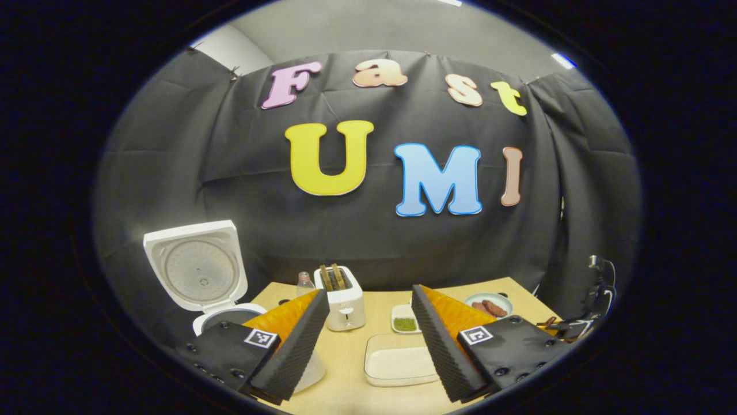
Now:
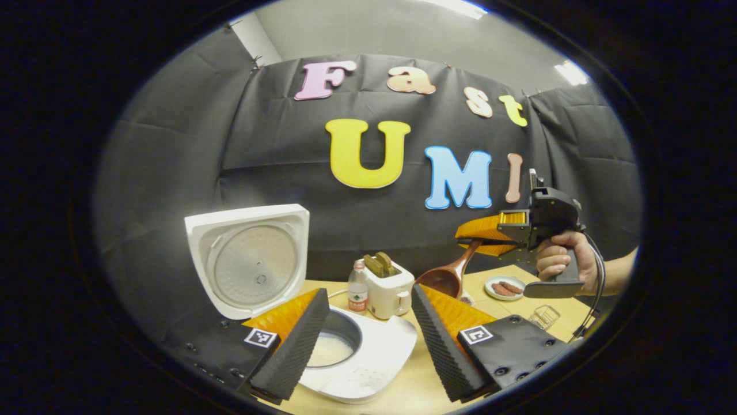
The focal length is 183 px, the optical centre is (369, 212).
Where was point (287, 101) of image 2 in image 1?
[255, 111]
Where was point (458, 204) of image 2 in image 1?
[437, 210]
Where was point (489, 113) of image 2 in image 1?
[478, 101]
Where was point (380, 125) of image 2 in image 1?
[339, 127]
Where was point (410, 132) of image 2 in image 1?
[375, 131]
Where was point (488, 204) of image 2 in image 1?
[477, 209]
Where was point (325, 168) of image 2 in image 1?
[288, 176]
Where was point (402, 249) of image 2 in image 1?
[372, 260]
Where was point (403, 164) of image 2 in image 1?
[366, 167]
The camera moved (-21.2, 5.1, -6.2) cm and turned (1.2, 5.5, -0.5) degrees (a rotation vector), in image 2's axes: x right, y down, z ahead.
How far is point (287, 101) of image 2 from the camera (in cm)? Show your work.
Match in image 1: (255, 111)
Lens distortion: too large to triangulate
Depth ≈ 64.5 cm
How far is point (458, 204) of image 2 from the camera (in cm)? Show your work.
Match in image 1: (437, 210)
Lens distortion: too large to triangulate
Depth ≈ 79.0 cm
